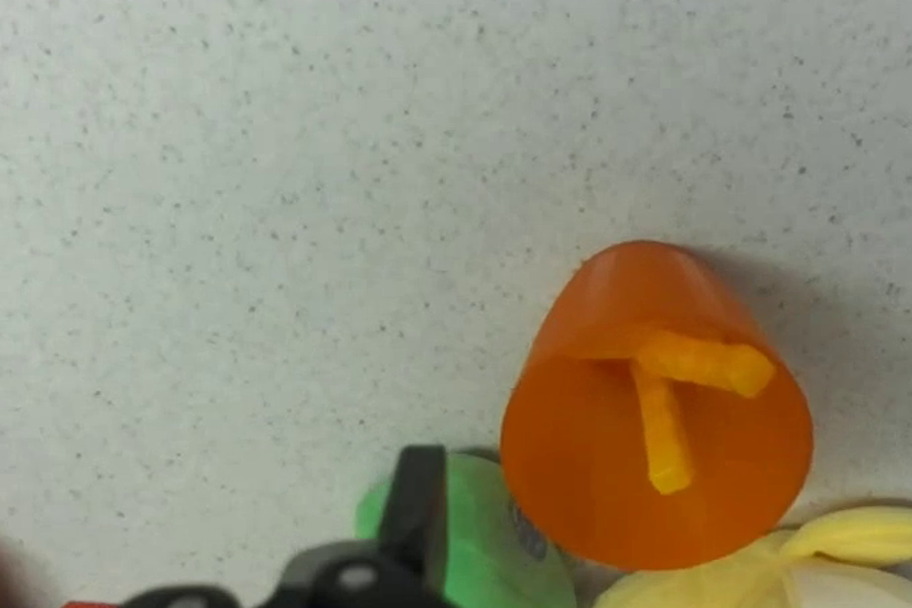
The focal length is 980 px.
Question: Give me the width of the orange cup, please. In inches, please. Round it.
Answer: 3

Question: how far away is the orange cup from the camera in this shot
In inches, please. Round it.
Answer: 10

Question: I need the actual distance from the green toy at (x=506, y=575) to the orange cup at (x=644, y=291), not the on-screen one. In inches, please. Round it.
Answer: 4

